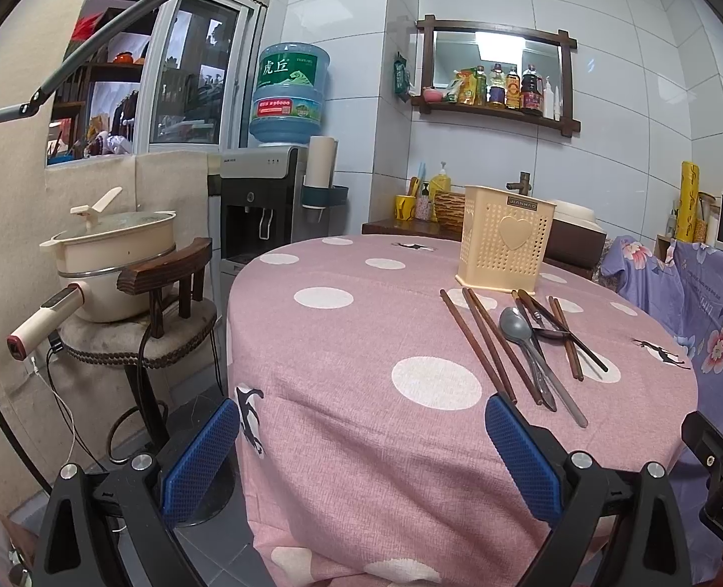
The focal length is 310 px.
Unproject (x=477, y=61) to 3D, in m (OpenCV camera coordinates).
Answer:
(0.543, -1.107, 1.060)

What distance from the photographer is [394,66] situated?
0.973 m

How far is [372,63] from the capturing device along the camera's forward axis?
0.904m

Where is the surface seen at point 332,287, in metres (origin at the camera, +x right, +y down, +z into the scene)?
(-0.038, -0.008, 0.399)

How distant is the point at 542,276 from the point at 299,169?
2.473ft

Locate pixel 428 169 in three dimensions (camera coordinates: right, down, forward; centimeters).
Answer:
(31.4, -58.3, 133.2)

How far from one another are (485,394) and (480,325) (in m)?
0.123

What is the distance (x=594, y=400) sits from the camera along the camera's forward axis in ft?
0.633

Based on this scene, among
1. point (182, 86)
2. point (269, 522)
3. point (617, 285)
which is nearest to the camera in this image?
point (269, 522)

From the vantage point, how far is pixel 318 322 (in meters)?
0.300

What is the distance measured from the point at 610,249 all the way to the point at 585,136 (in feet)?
2.073

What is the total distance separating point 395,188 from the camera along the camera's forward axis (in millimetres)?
1278

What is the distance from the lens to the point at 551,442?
7.0cm

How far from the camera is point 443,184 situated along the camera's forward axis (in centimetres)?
126.4

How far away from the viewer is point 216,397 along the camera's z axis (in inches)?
44.25

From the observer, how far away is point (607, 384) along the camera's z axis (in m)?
0.214

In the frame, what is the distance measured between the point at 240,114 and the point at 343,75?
433 millimetres

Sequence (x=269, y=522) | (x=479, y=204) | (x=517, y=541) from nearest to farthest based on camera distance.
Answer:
(x=517, y=541) → (x=269, y=522) → (x=479, y=204)

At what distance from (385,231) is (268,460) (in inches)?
35.56

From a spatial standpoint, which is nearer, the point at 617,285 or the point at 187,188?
the point at 617,285

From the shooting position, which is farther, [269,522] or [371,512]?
[269,522]

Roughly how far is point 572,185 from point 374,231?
0.933m
